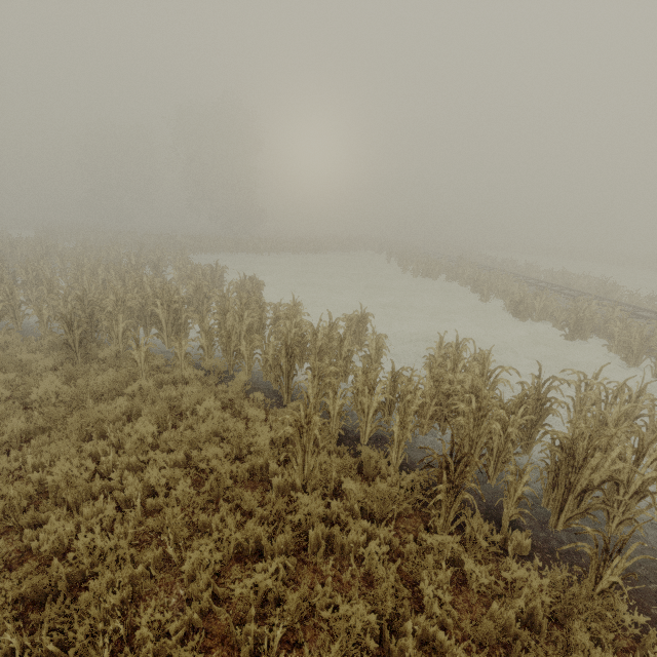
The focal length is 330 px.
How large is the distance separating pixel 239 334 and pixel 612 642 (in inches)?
371

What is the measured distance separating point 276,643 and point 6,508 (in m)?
4.21

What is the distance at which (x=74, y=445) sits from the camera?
604cm

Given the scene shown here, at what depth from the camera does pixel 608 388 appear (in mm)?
7191

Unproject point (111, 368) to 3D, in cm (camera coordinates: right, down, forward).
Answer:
(-591, 108, 894)

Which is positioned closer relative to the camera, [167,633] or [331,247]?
[167,633]

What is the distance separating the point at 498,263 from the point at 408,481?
34.1 metres

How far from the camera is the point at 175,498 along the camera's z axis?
5.20m

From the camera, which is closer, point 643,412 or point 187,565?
point 187,565

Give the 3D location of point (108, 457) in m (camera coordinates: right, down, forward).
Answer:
(-3.86, 2.26, 5.76)

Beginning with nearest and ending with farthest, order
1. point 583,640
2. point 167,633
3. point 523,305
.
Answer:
point 583,640 → point 167,633 → point 523,305

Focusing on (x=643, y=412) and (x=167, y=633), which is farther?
(x=643, y=412)

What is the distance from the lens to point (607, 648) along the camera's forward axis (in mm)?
3529

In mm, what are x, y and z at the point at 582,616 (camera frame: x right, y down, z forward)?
(2872, 3255, 3713)

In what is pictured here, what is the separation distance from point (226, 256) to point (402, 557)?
33733 millimetres

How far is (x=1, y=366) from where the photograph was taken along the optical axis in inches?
326

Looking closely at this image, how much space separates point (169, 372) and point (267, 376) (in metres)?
2.79

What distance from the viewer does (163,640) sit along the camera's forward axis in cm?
335

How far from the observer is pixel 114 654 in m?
3.46

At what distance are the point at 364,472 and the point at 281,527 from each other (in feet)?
6.10

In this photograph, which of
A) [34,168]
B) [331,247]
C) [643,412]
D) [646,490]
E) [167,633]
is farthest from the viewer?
[34,168]
